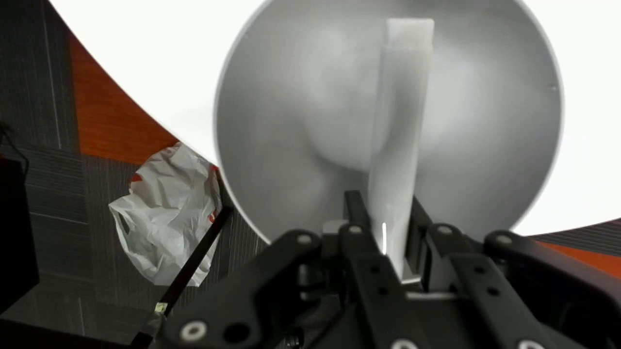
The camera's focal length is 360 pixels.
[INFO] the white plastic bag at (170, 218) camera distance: 89.1 centimetres
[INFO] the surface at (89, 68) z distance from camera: 101.3 centimetres
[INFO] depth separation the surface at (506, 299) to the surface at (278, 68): 11.6 centimetres
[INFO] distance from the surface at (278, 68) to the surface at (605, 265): 132.9 centimetres
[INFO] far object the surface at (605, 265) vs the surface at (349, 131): The surface at (605, 265)
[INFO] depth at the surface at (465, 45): 20.2 centimetres
